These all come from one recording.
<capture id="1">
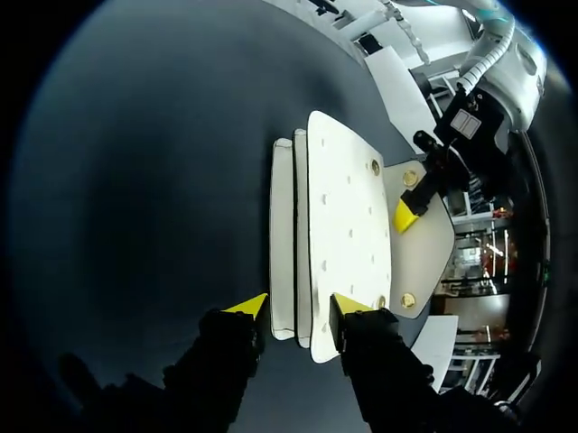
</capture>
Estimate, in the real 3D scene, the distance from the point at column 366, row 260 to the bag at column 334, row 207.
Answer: Roughly 5.7 cm.
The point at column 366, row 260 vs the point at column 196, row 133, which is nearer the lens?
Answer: The point at column 196, row 133.
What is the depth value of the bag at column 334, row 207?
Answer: Roughly 14.0 cm.
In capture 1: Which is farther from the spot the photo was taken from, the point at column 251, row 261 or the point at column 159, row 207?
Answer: The point at column 251, row 261.
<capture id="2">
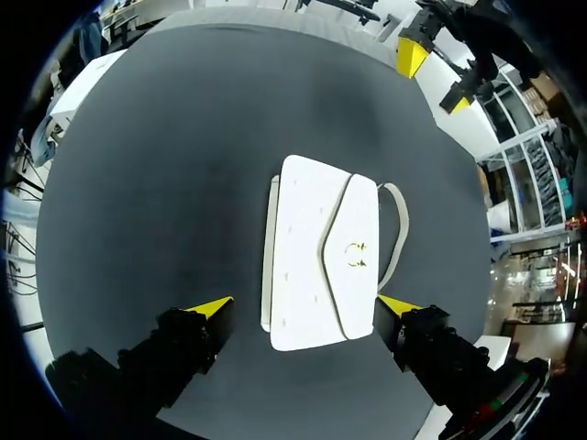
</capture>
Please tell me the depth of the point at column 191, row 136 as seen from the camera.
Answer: Roughly 21.8 cm.
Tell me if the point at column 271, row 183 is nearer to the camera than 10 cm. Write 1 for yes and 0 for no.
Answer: 0
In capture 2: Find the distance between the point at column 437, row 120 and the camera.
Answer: Roughly 43.5 cm.
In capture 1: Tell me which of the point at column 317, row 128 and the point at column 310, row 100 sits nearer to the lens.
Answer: The point at column 317, row 128.
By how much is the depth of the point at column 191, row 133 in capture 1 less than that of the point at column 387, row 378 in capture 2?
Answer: 12.7 cm.
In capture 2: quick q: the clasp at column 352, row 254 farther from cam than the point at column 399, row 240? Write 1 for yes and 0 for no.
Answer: 0
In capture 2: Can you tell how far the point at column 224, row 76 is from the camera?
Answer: Roughly 24.8 cm.
